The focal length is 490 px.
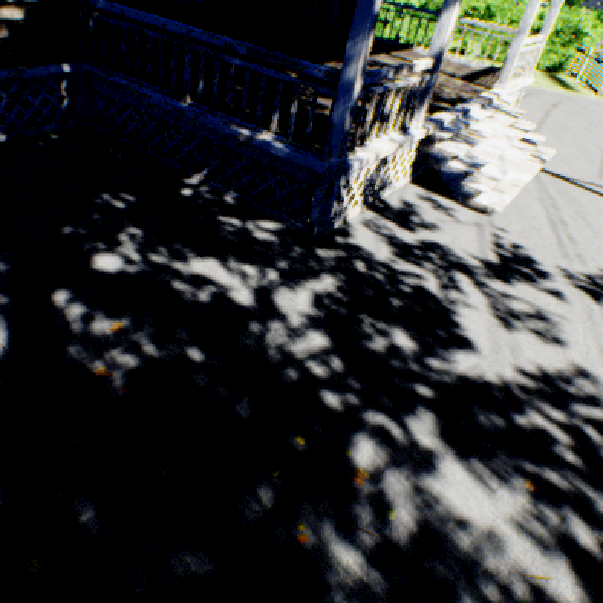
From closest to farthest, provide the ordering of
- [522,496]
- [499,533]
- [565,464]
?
[499,533] → [522,496] → [565,464]

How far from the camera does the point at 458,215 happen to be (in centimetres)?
803

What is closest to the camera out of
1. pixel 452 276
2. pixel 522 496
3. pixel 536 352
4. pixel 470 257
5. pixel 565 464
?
pixel 522 496

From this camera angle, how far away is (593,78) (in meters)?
18.7

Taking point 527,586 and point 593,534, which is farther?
point 593,534

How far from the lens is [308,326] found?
512 centimetres

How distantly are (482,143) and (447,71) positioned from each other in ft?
14.1

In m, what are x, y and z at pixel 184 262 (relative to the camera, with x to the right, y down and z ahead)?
(-1.37, -0.46, 5.64)

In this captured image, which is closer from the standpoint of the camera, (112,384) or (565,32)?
(112,384)

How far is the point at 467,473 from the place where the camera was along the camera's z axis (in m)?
4.05

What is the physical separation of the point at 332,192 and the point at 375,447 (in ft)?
10.9

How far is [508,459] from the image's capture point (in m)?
4.24

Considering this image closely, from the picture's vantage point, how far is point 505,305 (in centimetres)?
613

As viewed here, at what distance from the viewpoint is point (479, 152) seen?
8.91m

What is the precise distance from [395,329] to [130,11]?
18.8 ft

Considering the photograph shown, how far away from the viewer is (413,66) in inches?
258

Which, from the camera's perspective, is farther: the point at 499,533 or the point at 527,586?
the point at 499,533

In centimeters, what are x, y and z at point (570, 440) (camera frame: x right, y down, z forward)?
(237, 122, 455)

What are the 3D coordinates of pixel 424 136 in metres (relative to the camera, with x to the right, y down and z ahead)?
(2.04, -2.75, 8.22)

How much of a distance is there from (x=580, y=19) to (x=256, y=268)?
70.9ft

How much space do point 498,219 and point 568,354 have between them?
3223 millimetres

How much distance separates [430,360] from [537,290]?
2425 mm

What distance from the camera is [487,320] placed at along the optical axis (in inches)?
228
